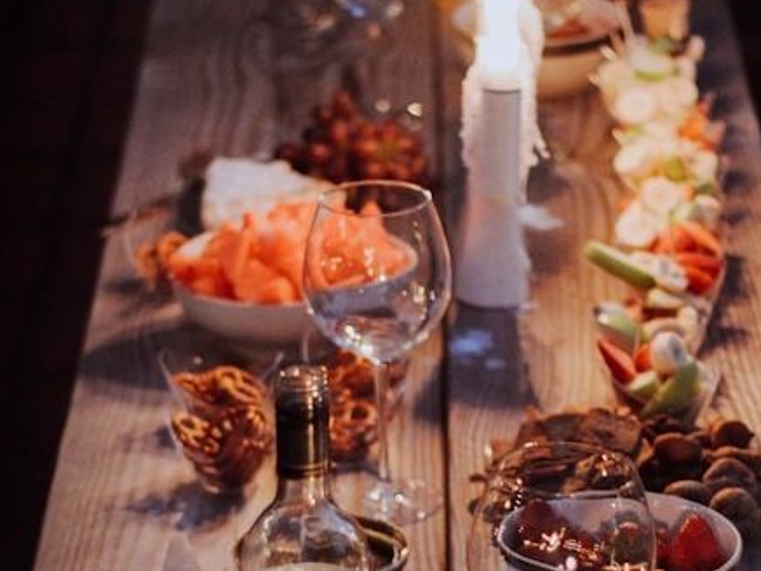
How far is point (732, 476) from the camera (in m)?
2.067
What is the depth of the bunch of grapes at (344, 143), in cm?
262.1
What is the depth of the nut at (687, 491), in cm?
201.4
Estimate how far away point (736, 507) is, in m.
2.020
